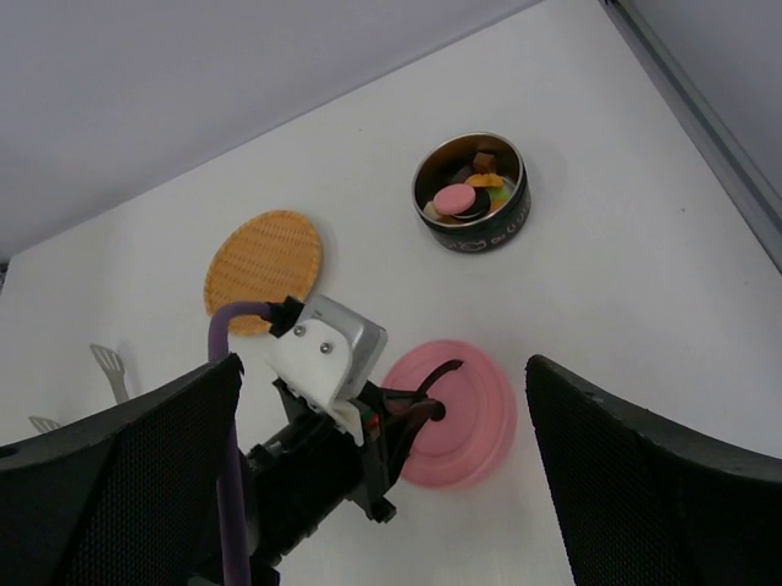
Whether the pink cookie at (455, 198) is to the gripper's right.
Yes
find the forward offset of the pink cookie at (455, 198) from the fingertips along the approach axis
About 32.0 centimeters, forward only.
